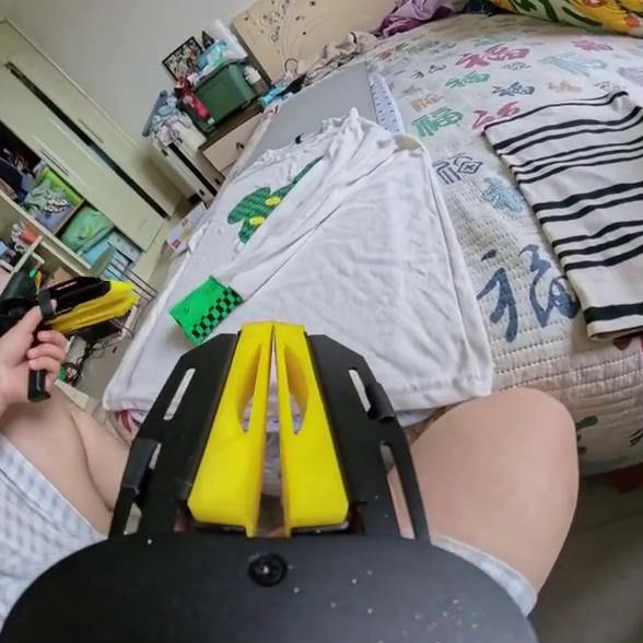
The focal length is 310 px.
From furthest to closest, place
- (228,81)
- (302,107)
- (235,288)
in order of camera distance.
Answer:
(228,81), (302,107), (235,288)

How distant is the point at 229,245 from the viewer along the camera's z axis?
60.1 cm

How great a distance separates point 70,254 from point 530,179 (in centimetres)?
253.5

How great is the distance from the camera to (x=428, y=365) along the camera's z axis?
0.876ft

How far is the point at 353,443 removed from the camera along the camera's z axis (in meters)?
0.073

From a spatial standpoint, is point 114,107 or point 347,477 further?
point 114,107

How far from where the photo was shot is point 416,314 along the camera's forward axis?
300mm

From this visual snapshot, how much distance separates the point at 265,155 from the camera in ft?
2.772

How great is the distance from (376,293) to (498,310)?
0.417 feet

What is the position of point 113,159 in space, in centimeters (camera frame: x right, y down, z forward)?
(-178.1, -147.2, 209.5)

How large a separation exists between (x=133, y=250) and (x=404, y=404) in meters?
2.772

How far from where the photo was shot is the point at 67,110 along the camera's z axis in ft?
5.527

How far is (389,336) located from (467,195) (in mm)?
235

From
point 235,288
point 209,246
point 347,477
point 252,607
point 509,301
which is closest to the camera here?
point 252,607

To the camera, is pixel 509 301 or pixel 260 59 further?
pixel 260 59

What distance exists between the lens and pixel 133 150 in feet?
7.483

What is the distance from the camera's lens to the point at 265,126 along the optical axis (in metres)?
1.270

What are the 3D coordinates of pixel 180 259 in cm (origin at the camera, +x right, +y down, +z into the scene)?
(-37.0, -16.8, 75.2)

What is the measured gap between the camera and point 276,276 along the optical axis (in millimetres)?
445

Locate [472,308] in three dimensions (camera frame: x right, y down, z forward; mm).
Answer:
(147, -13, 282)

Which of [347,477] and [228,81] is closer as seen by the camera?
[347,477]

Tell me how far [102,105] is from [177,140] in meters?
1.196

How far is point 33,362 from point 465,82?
38.08 inches
